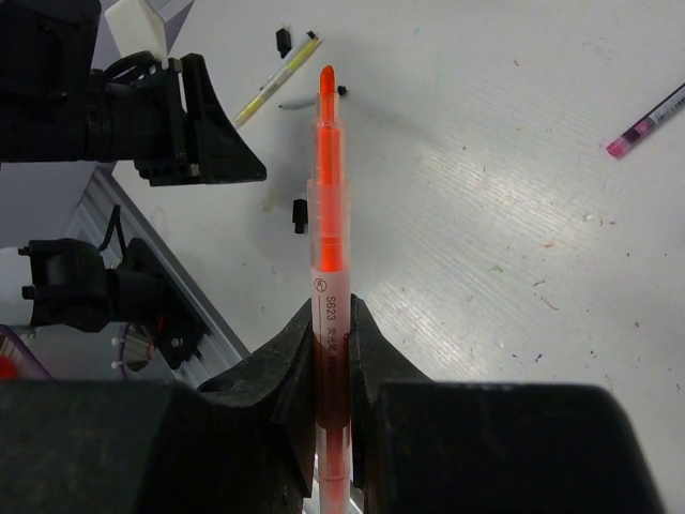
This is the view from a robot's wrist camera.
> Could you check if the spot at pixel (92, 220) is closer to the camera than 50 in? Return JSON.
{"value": true}
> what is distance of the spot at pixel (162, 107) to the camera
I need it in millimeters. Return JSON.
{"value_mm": 320}
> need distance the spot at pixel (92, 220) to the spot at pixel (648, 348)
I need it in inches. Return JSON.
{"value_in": 28.8}
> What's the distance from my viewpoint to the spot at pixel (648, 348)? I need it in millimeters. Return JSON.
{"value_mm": 257}
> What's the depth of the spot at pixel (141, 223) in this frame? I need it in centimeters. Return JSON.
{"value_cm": 58.9}
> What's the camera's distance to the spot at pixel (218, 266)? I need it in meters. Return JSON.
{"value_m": 0.489}
